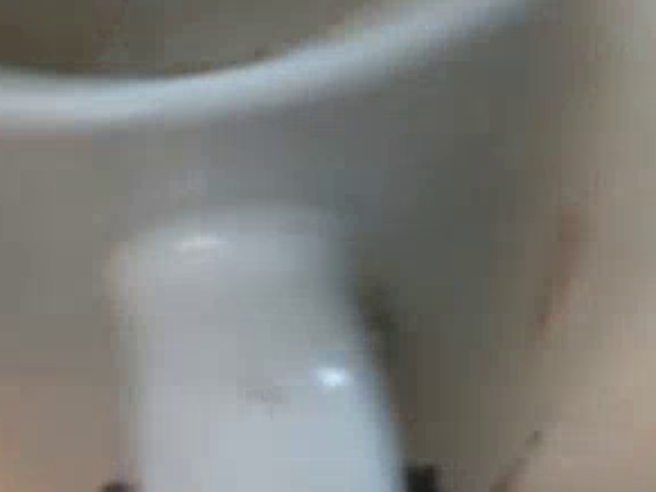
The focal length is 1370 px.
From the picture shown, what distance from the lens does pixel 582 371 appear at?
7.08 inches

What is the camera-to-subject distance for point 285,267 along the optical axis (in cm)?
9.2

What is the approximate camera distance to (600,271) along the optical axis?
0.188 meters

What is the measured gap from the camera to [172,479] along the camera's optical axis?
0.081 meters

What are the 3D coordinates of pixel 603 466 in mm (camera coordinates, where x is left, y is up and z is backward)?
(-34, -27, -172)

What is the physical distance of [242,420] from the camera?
0.083m

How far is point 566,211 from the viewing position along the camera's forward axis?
0.194 m

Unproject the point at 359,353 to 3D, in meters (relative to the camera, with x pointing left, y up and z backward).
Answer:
(-0.002, -0.007, -0.090)

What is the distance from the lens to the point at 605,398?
177mm

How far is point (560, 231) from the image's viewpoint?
0.629ft

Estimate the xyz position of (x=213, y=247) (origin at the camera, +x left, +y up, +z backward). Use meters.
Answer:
(0.008, 0.000, -0.093)

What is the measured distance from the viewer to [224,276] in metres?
0.091
